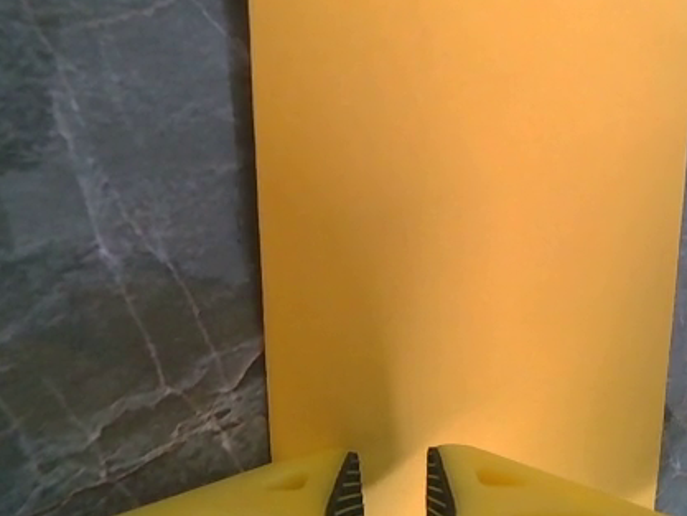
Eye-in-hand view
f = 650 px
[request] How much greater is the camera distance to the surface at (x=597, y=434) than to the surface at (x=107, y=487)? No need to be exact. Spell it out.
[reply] Five centimetres
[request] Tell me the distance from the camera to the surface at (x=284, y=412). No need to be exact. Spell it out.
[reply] Nine centimetres
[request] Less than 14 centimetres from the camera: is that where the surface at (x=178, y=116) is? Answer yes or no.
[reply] Yes
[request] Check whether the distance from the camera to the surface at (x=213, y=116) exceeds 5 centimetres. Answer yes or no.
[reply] Yes
